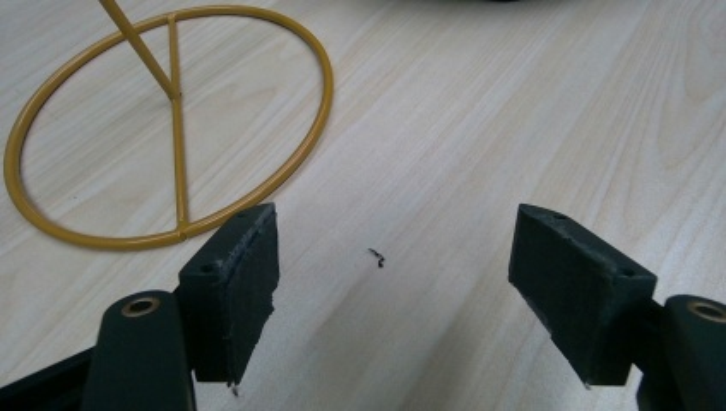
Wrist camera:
Can you tell if the spot at (618,365) is closer to the camera than the spot at (125,204)? -> yes
Can you tell if the spot at (374,244) is closer to the camera than the spot at (374,137)? -> yes
Can you tell if the spot at (394,24) is closer to the camera than the spot at (300,117)? -> no
Is the spot at (612,377) less than 150mm from the camera? -> yes
Tell me the distance between the spot at (300,117) and the spot at (374,137). (Unit: mm) -> roughly 38mm
